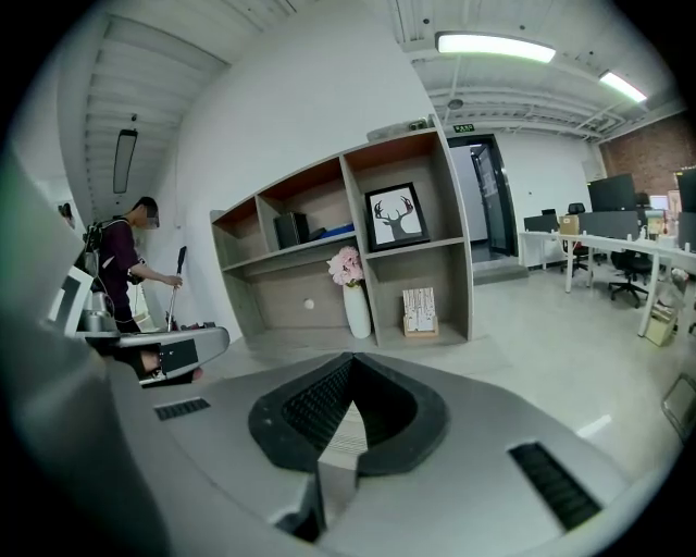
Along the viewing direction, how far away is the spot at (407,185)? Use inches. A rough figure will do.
18
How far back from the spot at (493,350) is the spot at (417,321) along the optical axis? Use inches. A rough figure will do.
6
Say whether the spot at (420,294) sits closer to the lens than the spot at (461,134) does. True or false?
True
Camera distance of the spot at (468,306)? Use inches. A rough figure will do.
14
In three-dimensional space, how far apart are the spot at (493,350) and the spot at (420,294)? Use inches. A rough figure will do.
10
